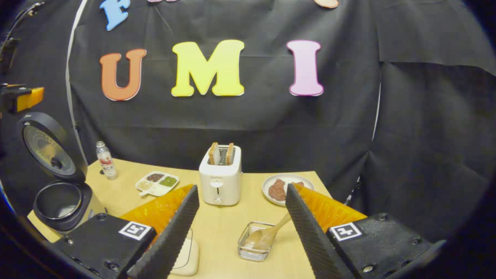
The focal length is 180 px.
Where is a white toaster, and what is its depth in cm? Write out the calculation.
Position in the image: (221, 176)
Edge pixels: (200, 175), (241, 175)
Apparent span = 241 − 200 = 41 px
True span ≈ 12.4 cm
Depth = focal length × true span / apparent span = 180 × 12.4 / 41 = 54.4 cm
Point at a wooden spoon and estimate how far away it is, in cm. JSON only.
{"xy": [260, 239], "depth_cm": 29.7}
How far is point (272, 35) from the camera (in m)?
0.756
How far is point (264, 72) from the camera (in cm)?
78.6
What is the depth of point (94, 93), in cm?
68.9
